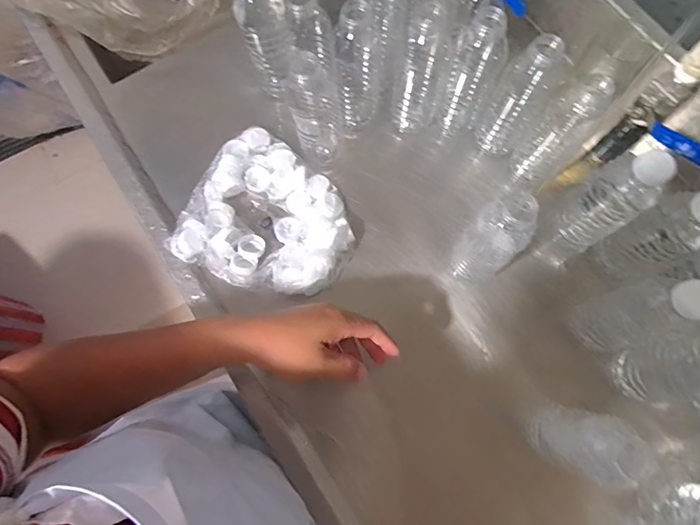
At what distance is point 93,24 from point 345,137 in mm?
428

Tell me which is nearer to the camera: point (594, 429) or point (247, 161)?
point (594, 429)

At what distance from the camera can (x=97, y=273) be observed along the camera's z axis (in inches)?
64.38

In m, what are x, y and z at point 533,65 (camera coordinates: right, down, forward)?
(0.179, -0.193, 0.445)

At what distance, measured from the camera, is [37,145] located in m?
1.560

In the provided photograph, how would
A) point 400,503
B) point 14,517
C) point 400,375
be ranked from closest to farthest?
point 14,517 < point 400,503 < point 400,375

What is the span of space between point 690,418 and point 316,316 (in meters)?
0.438

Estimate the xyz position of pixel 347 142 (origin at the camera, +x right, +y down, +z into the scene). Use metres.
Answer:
(-0.004, -0.161, 0.605)

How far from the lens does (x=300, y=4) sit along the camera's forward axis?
0.458 m

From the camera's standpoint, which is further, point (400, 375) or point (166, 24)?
point (166, 24)

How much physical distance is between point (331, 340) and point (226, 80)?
612 millimetres

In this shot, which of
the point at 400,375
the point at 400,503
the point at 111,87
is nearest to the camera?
the point at 400,503

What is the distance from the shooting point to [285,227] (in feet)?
1.845

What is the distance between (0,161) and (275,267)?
1.616 meters

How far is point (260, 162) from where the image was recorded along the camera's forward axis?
22.62 inches

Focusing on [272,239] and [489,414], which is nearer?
[489,414]

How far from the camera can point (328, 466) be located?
494 mm

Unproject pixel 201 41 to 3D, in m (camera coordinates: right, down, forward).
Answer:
(-0.220, -0.327, 0.667)

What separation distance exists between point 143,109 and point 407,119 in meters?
0.424

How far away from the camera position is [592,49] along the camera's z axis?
0.554m

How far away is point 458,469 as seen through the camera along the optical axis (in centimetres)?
48.7

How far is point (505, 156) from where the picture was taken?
0.578 metres

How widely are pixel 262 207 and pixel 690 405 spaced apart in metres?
0.542
